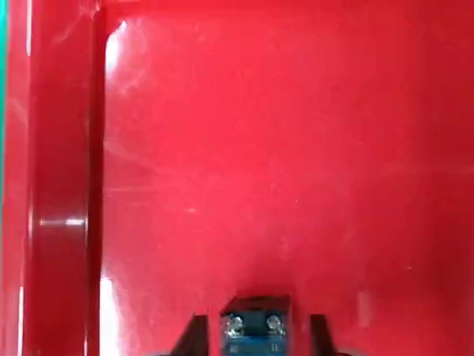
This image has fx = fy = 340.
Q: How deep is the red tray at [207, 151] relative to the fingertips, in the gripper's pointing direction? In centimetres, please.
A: Around 3.4 centimetres
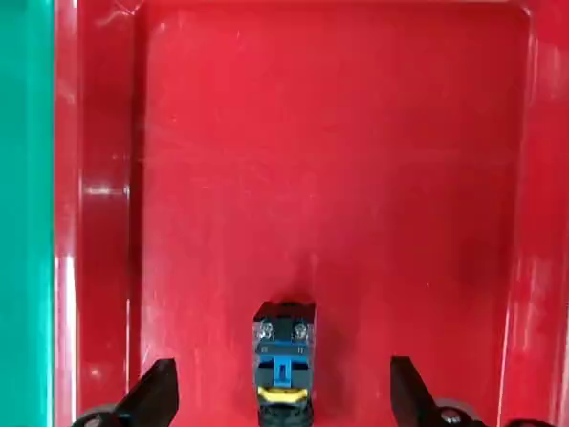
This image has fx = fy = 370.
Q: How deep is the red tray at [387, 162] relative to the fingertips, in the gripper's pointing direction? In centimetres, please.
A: Around 5.5 centimetres
